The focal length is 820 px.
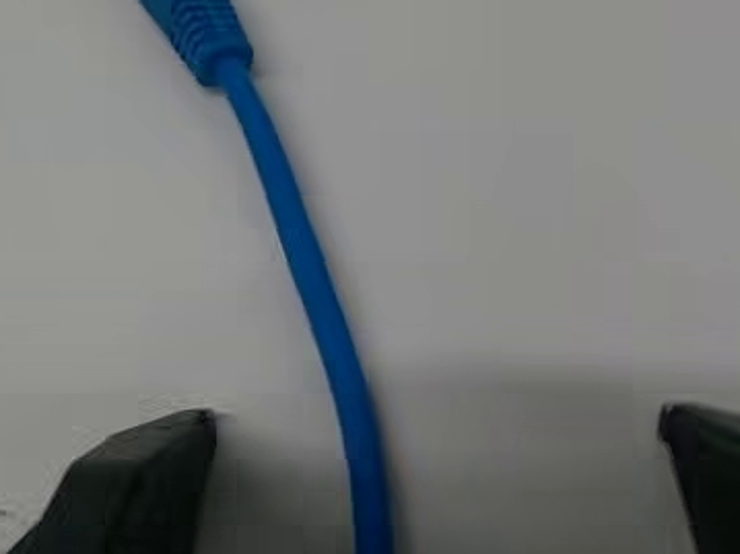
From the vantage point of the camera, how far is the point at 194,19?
0.398ft

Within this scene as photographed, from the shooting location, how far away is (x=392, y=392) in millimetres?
103

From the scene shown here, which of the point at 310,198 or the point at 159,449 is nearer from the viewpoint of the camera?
the point at 159,449

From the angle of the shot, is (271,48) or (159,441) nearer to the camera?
(159,441)

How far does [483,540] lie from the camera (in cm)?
9.6

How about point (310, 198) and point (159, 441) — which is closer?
point (159, 441)

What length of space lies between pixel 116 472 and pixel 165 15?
0.075 meters

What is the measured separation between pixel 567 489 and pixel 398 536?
2.2cm

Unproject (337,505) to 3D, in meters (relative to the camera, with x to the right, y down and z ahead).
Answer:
(-0.004, 0.028, 0.098)

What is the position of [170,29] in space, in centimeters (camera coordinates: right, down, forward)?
(-2.9, -3.6, 12.3)

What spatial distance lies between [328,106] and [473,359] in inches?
1.76

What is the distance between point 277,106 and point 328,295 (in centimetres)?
3.5

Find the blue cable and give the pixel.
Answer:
(326, 361)

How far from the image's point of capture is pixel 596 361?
10.6 cm

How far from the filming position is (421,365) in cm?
10.5

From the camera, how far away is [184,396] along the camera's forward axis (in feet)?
0.340

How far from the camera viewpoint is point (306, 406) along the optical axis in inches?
4.07

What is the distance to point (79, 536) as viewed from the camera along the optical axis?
0.066 meters
